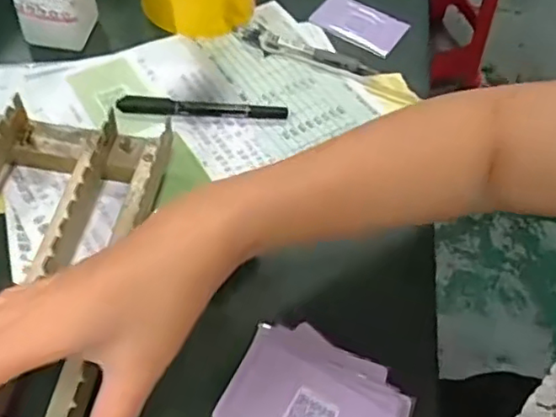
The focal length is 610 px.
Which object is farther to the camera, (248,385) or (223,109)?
(223,109)

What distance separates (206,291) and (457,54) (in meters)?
1.367

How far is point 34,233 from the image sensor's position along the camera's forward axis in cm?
42.2

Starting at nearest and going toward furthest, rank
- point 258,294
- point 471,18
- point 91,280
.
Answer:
point 91,280, point 258,294, point 471,18

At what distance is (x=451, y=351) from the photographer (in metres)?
1.186

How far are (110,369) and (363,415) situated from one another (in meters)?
0.152

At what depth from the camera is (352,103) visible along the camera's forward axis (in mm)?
516

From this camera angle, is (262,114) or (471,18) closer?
(262,114)

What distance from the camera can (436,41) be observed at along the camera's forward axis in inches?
60.68

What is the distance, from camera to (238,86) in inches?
20.39

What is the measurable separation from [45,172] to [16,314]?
0.685 feet

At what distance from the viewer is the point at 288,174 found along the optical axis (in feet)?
1.033

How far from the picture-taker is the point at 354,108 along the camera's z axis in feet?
1.680

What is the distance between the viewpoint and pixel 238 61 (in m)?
0.535

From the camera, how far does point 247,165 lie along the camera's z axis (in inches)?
18.61

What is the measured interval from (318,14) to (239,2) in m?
0.077

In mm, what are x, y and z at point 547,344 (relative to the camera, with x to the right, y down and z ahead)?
(527, 264, 1200)

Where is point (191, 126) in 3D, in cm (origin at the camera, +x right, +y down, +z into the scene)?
(-7.0, -6.6, 49.1)

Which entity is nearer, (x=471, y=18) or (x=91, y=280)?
(x=91, y=280)

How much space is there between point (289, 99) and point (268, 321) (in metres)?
0.201

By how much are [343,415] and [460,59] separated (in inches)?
52.25

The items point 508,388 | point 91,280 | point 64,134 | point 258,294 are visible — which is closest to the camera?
point 91,280

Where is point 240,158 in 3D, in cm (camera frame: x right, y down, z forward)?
(-2.9, -3.9, 47.5)
